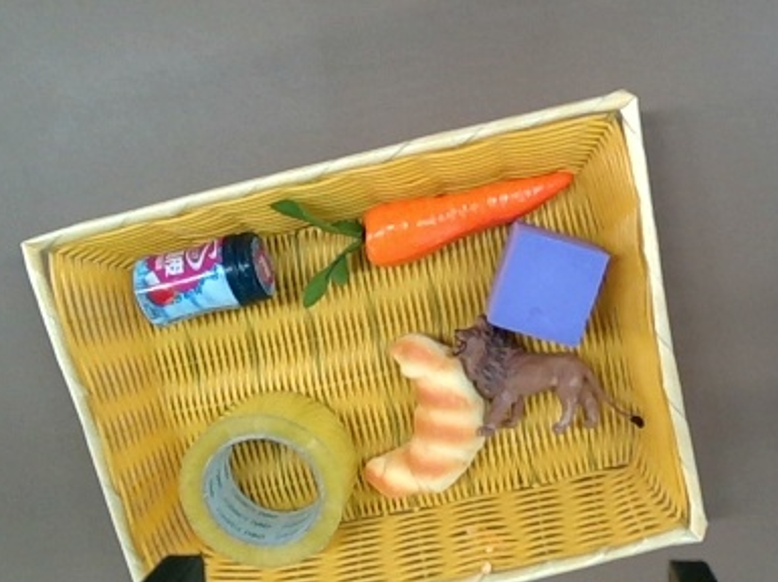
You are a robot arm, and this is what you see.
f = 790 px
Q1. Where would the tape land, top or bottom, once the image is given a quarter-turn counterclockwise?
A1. bottom

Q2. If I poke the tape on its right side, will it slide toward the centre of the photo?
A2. no

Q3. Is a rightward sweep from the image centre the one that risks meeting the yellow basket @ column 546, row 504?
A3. yes

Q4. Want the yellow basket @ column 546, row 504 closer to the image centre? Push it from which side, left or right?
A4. right

